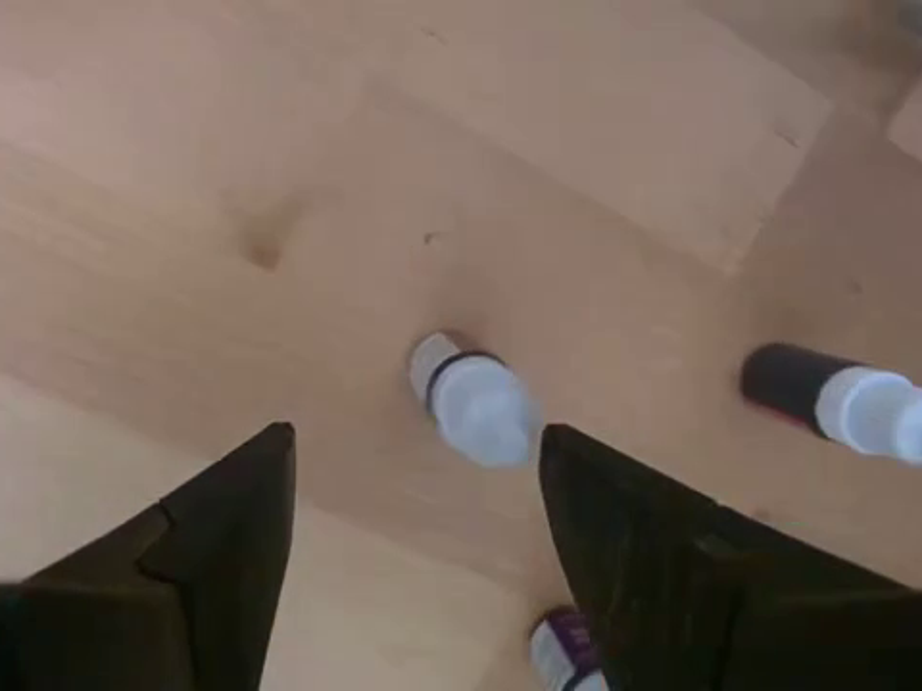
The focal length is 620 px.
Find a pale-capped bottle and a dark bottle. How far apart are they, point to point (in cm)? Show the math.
Pale-capped bottle: pixel (469, 400), depth ~ 11.4 cm
Dark bottle: pixel (855, 400), depth ~ 12.9 cm
Gap across the image ~ 8.4 cm
Depth gap = 12.9 - 11.4 = 1.5 cm
Total distance = sqrt(gap across the image**2 + depth gap**2) = sqrt(8.4**2 + 1.5**2) = 8.5 cm
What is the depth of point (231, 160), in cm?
13.1
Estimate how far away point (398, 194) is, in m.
0.137
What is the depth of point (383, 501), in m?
0.151
